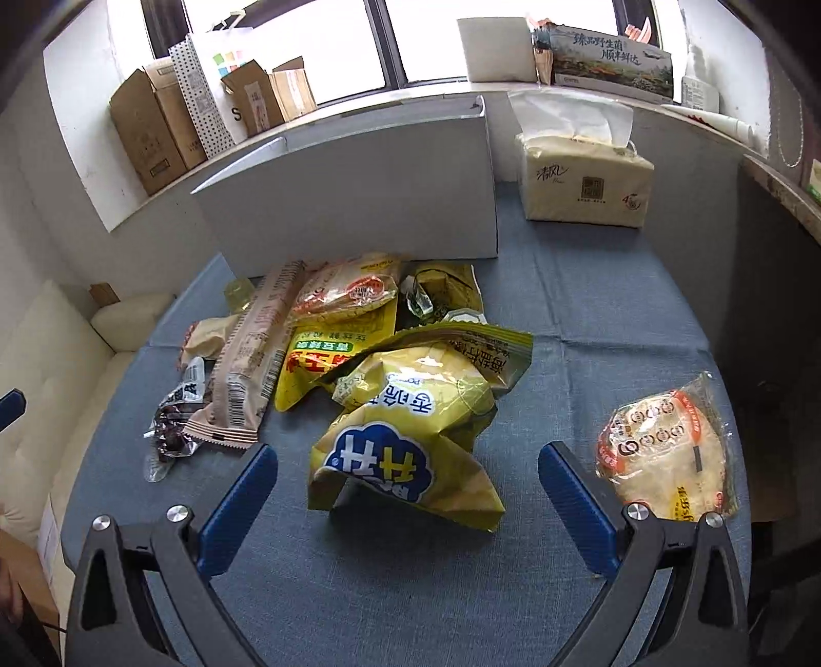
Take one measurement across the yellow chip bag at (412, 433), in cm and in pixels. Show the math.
Physical span ≈ 6.0 cm
Opposite edges: (404, 502), (424, 345)
Span in the image = √((424 − 404)² + (502 − 345)²) = 158 px
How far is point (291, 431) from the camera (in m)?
0.18
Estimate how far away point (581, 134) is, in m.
0.22
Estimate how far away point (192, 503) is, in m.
0.16
